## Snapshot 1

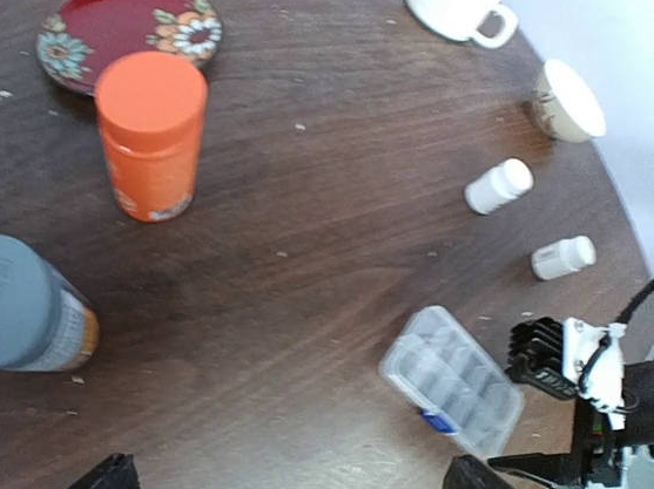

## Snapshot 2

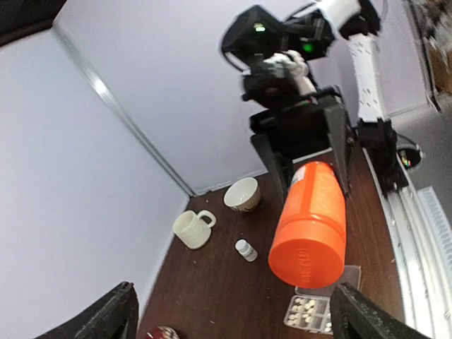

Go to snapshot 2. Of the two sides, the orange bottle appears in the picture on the right.
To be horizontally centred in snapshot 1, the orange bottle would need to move right.
